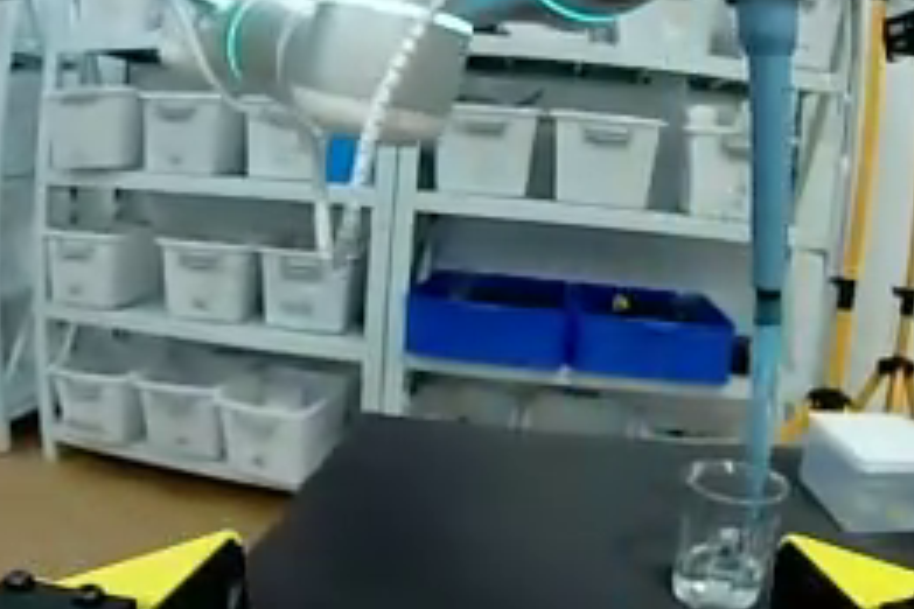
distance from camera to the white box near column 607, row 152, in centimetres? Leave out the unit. 183.7
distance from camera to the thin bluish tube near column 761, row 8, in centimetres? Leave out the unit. 17.6
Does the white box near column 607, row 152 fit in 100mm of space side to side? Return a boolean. False
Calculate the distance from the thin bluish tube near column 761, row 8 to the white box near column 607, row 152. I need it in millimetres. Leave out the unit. 1691
